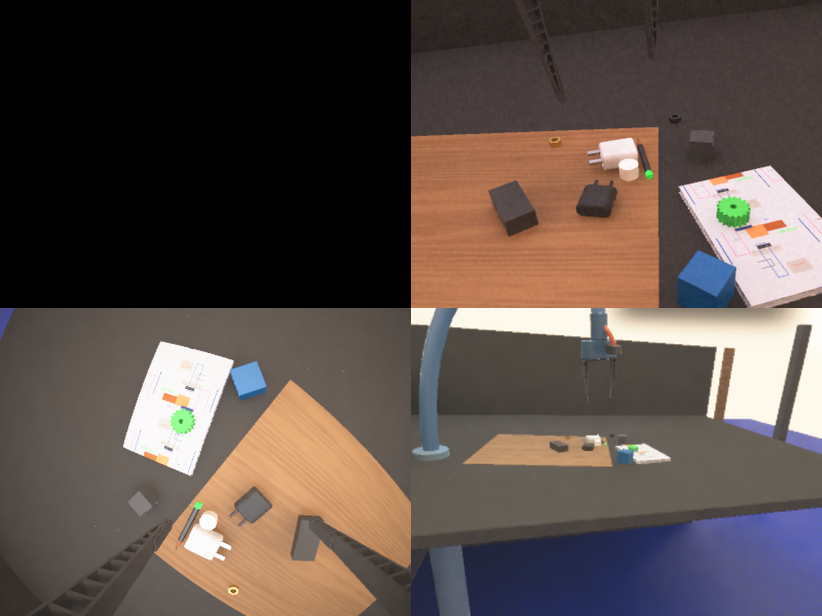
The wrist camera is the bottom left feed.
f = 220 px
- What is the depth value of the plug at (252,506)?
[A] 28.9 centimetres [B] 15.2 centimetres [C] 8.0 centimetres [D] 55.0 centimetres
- A
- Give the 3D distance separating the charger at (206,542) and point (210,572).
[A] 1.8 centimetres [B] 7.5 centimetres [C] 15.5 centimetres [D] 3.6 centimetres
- B
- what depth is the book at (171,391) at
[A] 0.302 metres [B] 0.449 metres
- A
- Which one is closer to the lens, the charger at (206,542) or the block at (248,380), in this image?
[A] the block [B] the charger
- A
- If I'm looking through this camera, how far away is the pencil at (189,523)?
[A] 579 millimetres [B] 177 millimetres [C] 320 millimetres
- C
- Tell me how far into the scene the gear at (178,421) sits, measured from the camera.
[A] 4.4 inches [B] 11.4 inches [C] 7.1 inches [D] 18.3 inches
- B
